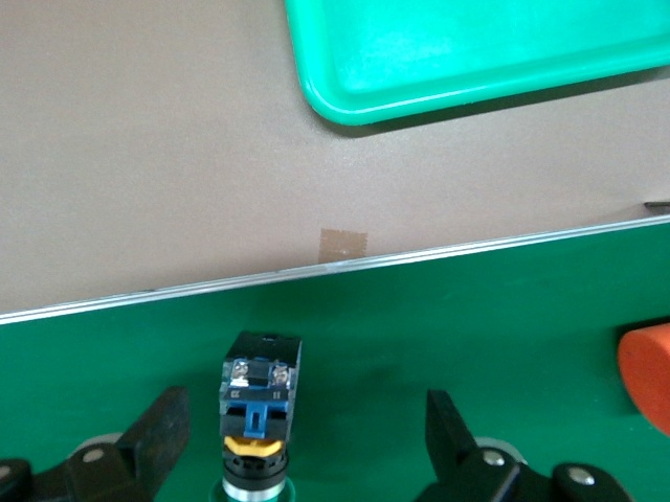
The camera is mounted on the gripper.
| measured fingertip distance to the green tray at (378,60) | 0.194 m |
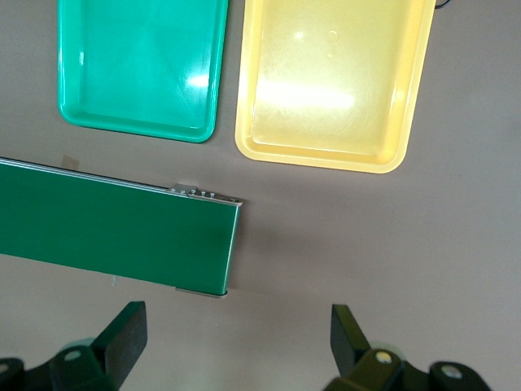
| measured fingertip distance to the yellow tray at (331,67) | 0.430 m |
